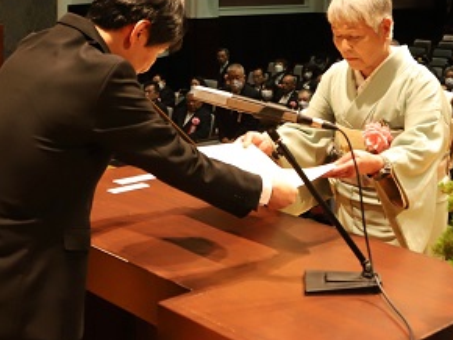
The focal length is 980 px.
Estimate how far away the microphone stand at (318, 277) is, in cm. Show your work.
Edges: (274, 129), (311, 295)
Real span parallel to the image plane ≈ 37.4 cm
Span in the image = √((311 - 274)² + (295 - 129)²) = 170 px
Depth = focal length × real span / span in the image = 980 × 37.4 / 170 = 215.6 cm
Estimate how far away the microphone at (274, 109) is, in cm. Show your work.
Edges: (189, 92), (340, 129)
Real span parallel to the image plane ≈ 34.9 cm
Span in the image = √((340 - 189)² + (129 - 92)²) = 155 px
Depth = focal length × real span / span in the image = 980 × 34.9 / 155 = 220.7 cm
